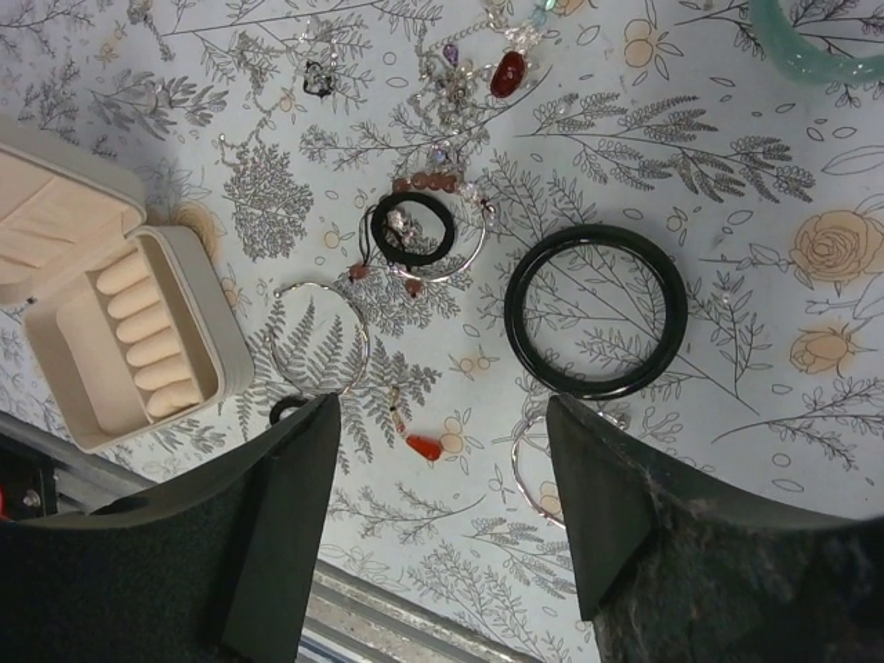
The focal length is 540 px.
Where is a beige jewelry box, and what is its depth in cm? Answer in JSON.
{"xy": [72, 207], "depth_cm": 28.7}
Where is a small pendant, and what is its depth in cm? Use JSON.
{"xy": [507, 79], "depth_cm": 22.5}
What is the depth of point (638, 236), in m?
0.218
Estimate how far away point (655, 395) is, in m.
0.235
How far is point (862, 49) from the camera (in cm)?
18.3
